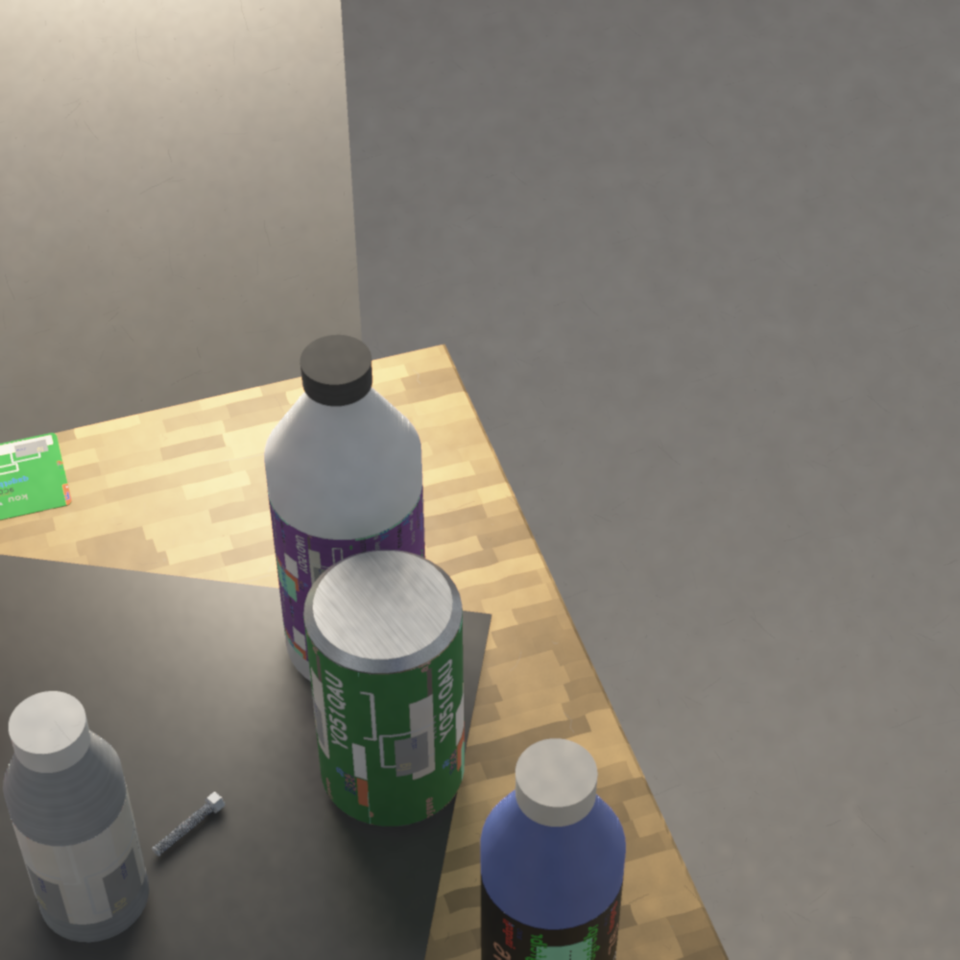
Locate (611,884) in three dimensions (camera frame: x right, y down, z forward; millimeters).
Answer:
(49, 153, 753)

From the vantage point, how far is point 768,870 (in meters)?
1.945

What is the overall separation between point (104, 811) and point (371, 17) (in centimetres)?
226.8

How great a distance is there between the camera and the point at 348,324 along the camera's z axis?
4.637 feet

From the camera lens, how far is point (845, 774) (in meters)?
2.021

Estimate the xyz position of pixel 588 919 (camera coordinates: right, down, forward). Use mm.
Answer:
(41, 167, 758)

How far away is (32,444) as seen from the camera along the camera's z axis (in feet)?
3.476

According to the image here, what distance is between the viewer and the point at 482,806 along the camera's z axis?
0.906m

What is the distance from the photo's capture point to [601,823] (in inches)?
29.38

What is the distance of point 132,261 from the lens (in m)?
1.311

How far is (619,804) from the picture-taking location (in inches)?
35.70

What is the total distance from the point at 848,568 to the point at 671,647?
0.755ft

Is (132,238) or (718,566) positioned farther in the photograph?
(718,566)

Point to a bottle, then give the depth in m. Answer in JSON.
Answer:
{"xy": [339, 477], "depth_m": 0.848}

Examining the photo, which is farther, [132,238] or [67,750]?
[132,238]

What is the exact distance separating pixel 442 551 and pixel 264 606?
0.310ft

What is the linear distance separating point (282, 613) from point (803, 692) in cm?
123.6

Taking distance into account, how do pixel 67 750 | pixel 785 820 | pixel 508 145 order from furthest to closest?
pixel 508 145
pixel 785 820
pixel 67 750
